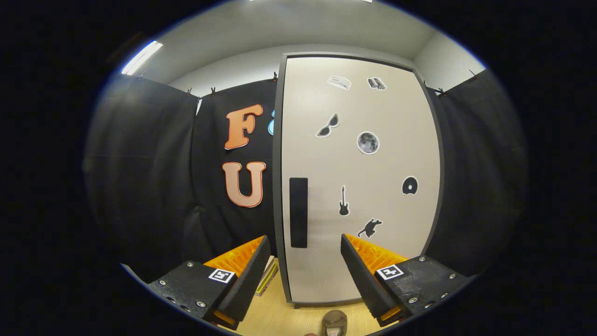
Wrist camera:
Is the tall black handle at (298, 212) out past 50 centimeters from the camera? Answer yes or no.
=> no
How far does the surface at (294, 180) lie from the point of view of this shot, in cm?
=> 24.4 centimeters
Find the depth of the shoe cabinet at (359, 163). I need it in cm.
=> 24.7 centimeters
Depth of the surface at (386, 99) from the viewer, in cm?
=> 23.8 centimeters
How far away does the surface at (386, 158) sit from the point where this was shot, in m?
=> 0.242 meters
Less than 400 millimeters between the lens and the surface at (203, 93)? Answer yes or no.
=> no
